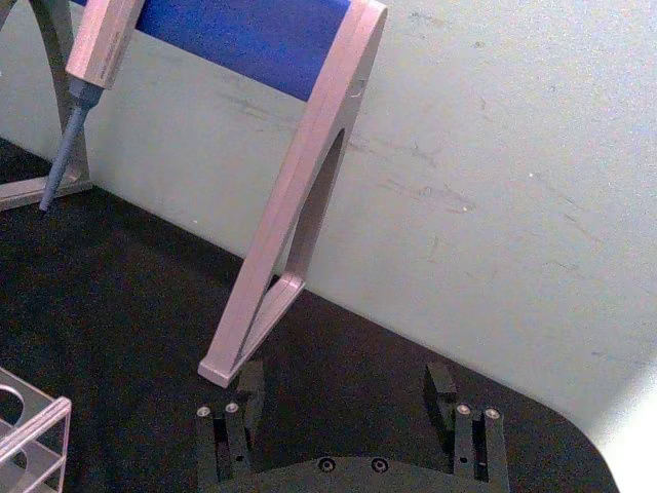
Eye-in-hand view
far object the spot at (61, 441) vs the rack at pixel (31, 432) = the spot at (61, 441)
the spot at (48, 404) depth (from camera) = 18 centimetres
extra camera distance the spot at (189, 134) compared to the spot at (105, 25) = 18 centimetres
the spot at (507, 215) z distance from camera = 37 centimetres
